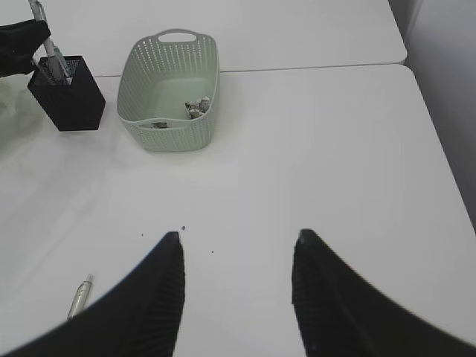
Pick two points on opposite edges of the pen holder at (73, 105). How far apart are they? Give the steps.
Real span ≈ 9.4 cm
Edges: (43, 107), (94, 80)
Span in pixels = √((94 − 43)² + (107 − 80)²) = 58 px
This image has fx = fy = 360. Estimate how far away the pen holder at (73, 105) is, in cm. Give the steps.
Depth = focal length × real span / span in pixels = 360 × 9.4 / 58 = 58.3 cm
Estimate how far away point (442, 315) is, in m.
0.45
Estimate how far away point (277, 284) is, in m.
0.48
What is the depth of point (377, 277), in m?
0.48
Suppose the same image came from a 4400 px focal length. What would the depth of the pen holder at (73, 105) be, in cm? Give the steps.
Depth = focal length × real span / span in pixels = 4400 × 9.4 / 58 = 713.1 cm
